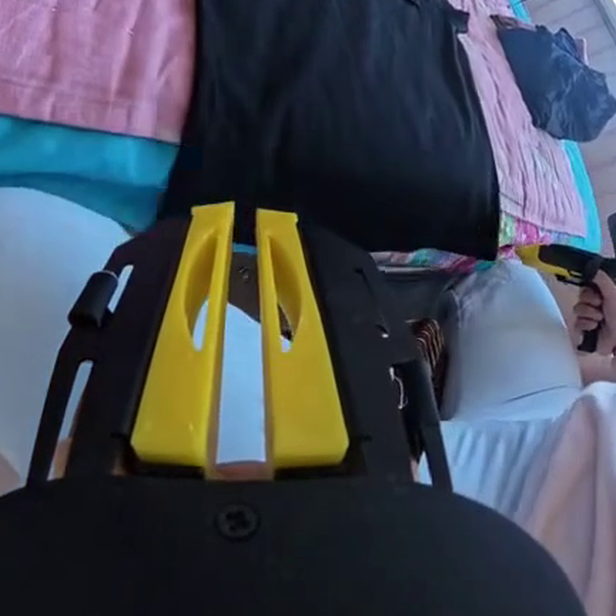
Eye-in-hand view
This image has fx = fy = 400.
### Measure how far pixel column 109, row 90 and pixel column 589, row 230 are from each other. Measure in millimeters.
Measured point to point, pixel column 109, row 90 and pixel column 589, row 230 are 1214 millimeters apart.

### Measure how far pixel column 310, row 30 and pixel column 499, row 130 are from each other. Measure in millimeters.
Measured point to point, pixel column 310, row 30 and pixel column 499, row 130 are 430 millimeters apart.

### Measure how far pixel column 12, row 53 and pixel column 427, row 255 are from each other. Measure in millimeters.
Measured point to point, pixel column 12, row 53 and pixel column 427, row 255 are 488 millimeters apart.

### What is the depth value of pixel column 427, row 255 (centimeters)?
Measured from the camera, pixel column 427, row 255 is 51.3 centimeters away.

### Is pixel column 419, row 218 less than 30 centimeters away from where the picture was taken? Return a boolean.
false

